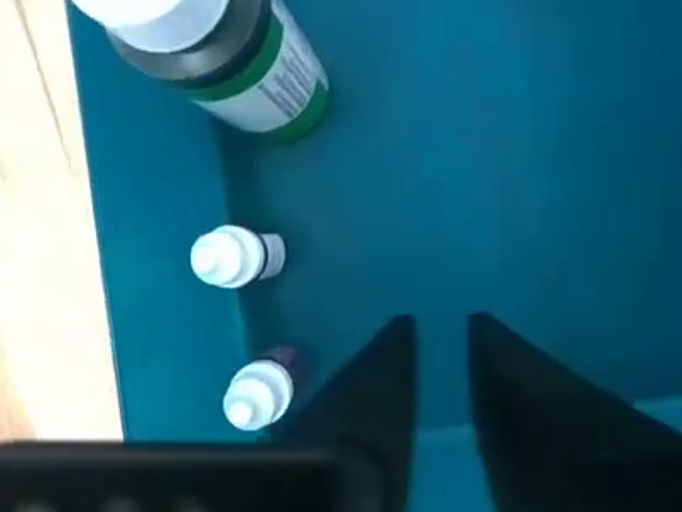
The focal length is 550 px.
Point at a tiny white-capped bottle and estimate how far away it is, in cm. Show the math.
Location: (235, 256)
Endpoints: (238, 227), (238, 288)
Span in pixels = 288 − 227 = 61 px
Actual span ≈ 1.7 cm
Depth = focal length × actual span / span in pixels = 550 × 1.7 / 61 = 15.3 cm
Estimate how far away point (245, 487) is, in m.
0.035
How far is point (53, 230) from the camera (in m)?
0.195
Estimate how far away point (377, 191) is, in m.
0.192
